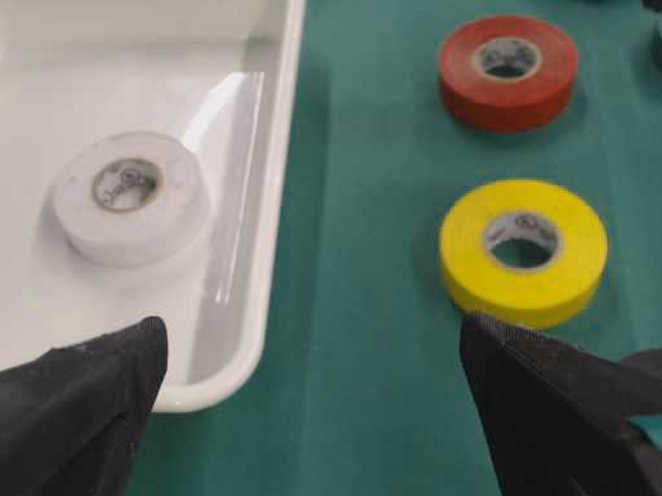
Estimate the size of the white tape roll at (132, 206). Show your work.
True span ≈ 7.4 cm
Opposite edges: (60, 220), (201, 179)
Span in the image = √((201 - 60)² + (220 - 179)²) = 147 px
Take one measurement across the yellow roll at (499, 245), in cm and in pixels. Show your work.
True span ≈ 7.5 cm
Opposite edges: (441, 231), (603, 271)
Span in the image = √((603 - 441)² + (271 - 231)²) = 167 px
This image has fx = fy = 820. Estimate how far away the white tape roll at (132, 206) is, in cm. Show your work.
Depth = focal length × true span / span in the image = 820 × 7.4 / 147 = 41.3 cm
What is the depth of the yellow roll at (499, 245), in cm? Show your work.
Depth = focal length × true span / span in the image = 820 × 7.5 / 167 = 36.8 cm
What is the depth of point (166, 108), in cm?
48.2
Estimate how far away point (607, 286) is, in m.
0.38
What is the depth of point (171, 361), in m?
0.39
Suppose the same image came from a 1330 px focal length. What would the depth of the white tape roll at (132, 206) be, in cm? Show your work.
Depth = focal length × true span / span in the image = 1330 × 7.4 / 147 = 67.0 cm
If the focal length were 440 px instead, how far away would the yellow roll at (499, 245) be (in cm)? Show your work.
Depth = focal length × true span / span in the image = 440 × 7.5 / 167 = 19.8 cm
